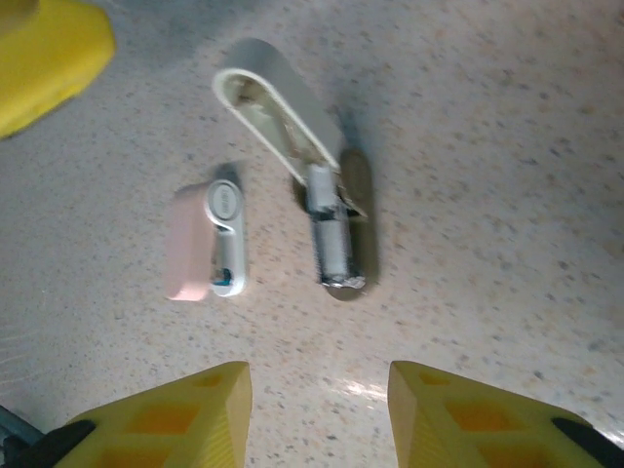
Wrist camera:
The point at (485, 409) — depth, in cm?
Roughly 7.0 centimeters from the viewpoint.

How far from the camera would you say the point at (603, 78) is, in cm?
That's 12.2 centimeters.

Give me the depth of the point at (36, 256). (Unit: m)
Looks like 0.411 meters.

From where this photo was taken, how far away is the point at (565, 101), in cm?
Estimated at 12.8 centimeters.

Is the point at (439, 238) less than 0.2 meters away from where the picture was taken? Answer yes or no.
Yes

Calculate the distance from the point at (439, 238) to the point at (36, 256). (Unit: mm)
436 millimeters or so.

